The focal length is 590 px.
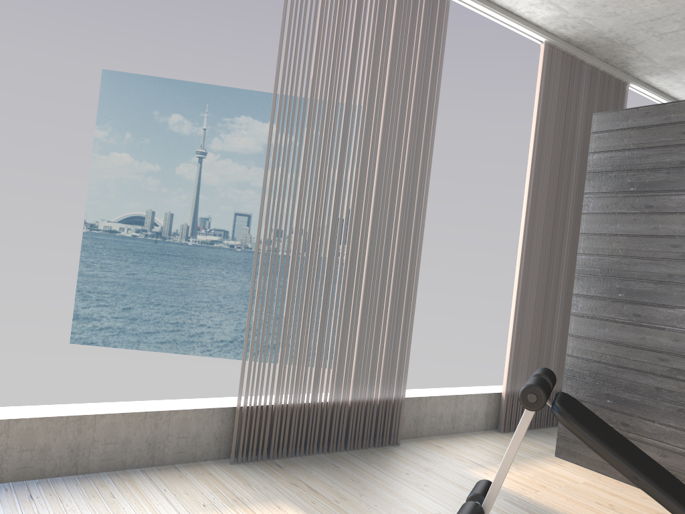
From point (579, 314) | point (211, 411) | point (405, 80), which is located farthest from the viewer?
point (579, 314)

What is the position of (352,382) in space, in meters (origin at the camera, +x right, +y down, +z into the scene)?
(0.06, 0.71, 3.34)

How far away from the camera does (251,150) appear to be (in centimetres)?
3239

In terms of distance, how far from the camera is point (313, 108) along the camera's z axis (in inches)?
122

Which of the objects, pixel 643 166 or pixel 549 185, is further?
pixel 549 185

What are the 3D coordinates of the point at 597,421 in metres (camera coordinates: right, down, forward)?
(0.83, 0.54, 1.93)

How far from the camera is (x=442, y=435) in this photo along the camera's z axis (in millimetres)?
3859

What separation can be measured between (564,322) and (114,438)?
323 centimetres

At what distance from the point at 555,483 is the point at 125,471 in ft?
7.18

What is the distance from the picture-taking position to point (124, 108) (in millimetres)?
31725

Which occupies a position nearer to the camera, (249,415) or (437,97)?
(249,415)

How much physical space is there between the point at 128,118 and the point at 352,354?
31682mm

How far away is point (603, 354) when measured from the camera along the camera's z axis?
3.49 meters

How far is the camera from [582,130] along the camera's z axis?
4.43 metres

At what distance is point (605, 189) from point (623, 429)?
4.60 ft

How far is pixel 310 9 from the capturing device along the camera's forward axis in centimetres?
301

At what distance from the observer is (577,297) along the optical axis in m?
3.66

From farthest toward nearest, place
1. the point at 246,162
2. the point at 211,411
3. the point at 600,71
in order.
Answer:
the point at 246,162 → the point at 600,71 → the point at 211,411

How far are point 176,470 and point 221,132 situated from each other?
31.0 m

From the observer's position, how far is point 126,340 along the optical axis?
104 feet

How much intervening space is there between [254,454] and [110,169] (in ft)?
104

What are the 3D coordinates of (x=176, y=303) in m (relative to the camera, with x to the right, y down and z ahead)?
(-8.94, 2.51, 32.03)
